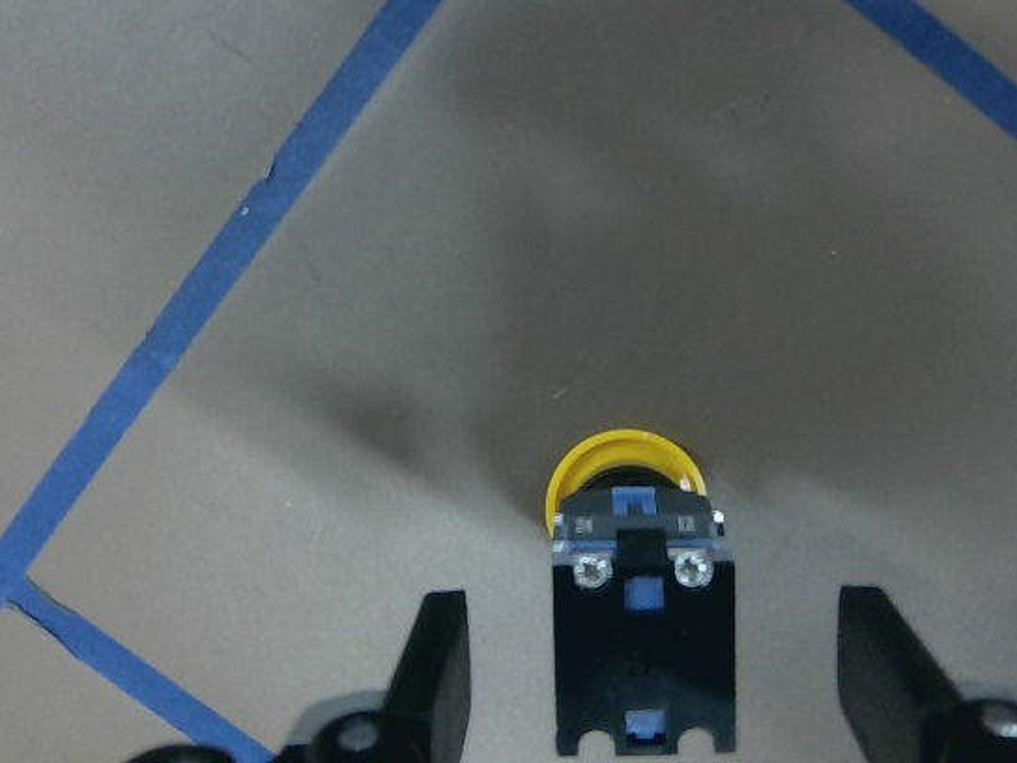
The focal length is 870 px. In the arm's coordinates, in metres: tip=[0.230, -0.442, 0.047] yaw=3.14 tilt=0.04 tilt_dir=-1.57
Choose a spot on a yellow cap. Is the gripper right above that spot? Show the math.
Yellow cap: at (612, 449)
Going straight down, the gripper lands at: (650, 628)
Offset right in the image: about -0.006 m
Offset up in the image: about 0.023 m
Image right, in the arm's axes = (cos(yaw), sin(yaw)) = (cos(3.14), sin(3.14)) = (-1.000, 0.002)
Image up, in the arm's axes = (-sin(yaw), cos(yaw)) = (-0.002, -1.000)
Move = offset right * image right + offset up * image up = -0.006 * (-1.000, 0.002) + 0.023 * (-0.002, -1.000) = (0.006, -0.023) m
Target = tip + move = (0.230, -0.442) + (0.006, -0.023) = (0.236, -0.465) m
Distance to move = sqrt(0.006^2 + (-0.023)^2) = 0.024 m
Lined up (within 0.02 m)? 0.024 >= 0.02, so no
